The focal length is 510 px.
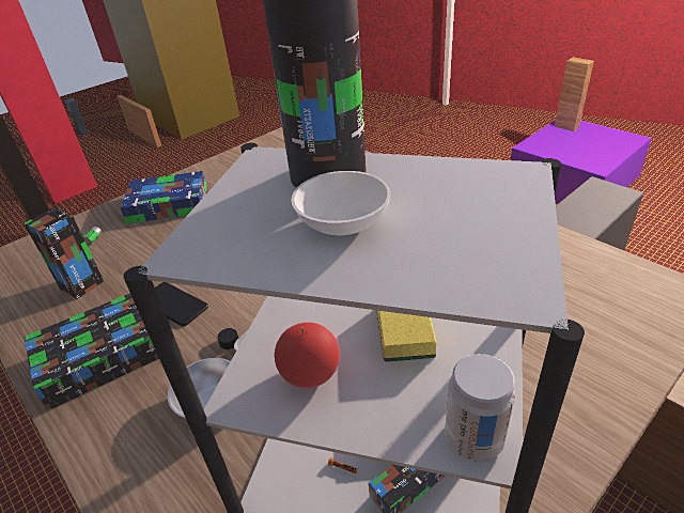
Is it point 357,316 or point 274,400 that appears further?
point 357,316

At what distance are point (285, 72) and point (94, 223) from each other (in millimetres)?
1149

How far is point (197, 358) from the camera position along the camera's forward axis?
39.42 inches

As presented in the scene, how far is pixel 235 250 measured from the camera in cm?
48.3

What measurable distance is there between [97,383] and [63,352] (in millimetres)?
87

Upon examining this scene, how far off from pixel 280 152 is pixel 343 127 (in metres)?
0.153

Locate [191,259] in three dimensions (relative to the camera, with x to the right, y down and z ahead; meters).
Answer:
(-0.141, 0.003, 0.477)

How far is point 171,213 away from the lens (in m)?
1.416

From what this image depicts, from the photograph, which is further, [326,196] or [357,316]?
[357,316]

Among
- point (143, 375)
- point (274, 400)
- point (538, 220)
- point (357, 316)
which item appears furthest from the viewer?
point (143, 375)

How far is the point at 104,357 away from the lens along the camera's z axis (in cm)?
93.7

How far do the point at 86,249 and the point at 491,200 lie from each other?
97.2 centimetres

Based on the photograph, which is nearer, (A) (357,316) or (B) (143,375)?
(A) (357,316)

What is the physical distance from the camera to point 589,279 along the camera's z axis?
109.7cm

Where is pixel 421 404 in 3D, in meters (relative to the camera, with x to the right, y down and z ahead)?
(0.094, 0.176, 0.602)

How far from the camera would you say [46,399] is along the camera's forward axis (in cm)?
91.3

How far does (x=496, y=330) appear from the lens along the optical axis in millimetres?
685

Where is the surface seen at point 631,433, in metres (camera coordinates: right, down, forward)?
(0.460, 0.282, 0.807)

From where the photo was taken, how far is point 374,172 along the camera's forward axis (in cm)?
58.3

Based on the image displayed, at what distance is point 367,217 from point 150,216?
3.642 feet

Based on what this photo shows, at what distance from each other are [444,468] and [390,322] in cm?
19.7

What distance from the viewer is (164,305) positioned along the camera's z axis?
1.122 meters

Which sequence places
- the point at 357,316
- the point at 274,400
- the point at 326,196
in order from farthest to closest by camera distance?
1. the point at 357,316
2. the point at 274,400
3. the point at 326,196
